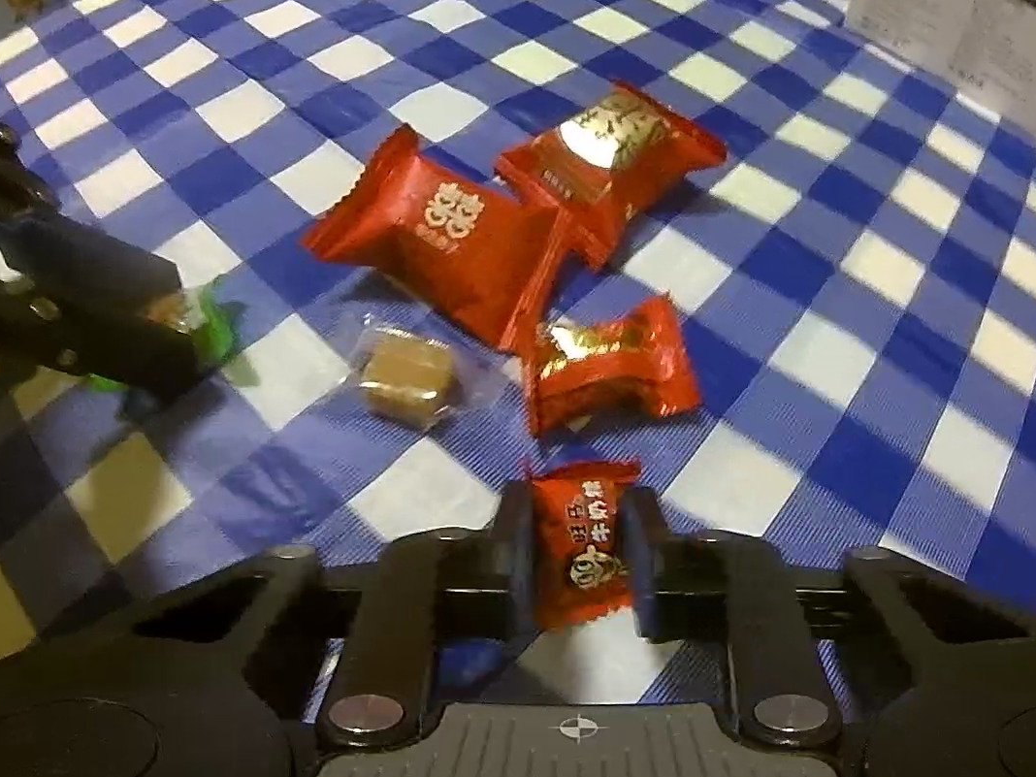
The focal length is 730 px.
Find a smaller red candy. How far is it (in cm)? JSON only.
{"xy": [615, 363], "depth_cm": 18.2}
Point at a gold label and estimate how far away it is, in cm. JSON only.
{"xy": [615, 152], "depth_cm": 22.0}
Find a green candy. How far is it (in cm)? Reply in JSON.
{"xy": [214, 322], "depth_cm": 17.7}
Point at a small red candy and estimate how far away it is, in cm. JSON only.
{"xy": [584, 547], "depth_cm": 13.4}
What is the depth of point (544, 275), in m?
0.206
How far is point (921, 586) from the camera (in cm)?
7.9
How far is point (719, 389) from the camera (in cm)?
19.9
